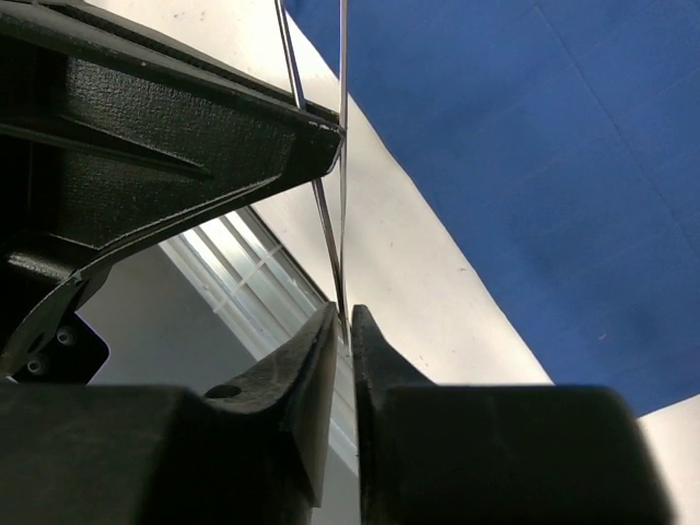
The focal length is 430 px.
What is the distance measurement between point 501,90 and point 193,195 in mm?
244

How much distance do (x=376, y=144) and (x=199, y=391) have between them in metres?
0.319

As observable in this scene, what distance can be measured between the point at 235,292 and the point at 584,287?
0.294m

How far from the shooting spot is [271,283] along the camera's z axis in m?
0.388

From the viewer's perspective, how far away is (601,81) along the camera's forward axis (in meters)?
0.271

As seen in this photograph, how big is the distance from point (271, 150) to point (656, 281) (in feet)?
1.000

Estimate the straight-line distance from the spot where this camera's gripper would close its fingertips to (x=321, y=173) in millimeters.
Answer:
56

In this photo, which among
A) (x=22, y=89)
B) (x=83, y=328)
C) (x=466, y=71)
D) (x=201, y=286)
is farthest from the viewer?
(x=201, y=286)

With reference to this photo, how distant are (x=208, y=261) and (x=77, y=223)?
11.44 inches

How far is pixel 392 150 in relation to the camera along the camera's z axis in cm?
32.0

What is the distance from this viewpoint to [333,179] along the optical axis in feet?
1.120

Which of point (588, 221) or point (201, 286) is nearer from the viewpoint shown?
point (588, 221)

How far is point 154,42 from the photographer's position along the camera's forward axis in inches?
4.42

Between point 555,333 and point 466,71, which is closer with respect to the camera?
point 466,71

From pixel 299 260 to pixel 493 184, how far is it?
171 millimetres

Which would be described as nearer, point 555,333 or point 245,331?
point 555,333

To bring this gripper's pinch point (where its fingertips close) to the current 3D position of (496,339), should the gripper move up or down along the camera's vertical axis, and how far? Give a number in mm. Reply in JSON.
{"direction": "down", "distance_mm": 46}

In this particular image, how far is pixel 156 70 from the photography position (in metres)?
0.094

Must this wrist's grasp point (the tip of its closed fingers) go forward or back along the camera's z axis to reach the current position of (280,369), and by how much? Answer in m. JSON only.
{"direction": "back", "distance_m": 0.062}

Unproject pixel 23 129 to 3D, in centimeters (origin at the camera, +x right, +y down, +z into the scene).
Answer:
(-7.4, -2.9, 9.4)

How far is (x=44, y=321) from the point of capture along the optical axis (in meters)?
0.123

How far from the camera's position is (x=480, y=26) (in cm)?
27.8

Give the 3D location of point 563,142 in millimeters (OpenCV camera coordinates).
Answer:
(138, -79, 288)

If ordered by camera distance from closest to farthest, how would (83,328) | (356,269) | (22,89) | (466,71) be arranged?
(22,89)
(83,328)
(466,71)
(356,269)

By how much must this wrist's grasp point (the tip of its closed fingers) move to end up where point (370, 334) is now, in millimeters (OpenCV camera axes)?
(8, 1, -38)

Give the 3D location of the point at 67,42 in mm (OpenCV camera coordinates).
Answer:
(-59, -44, 87)

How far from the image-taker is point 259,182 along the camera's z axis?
0.362ft
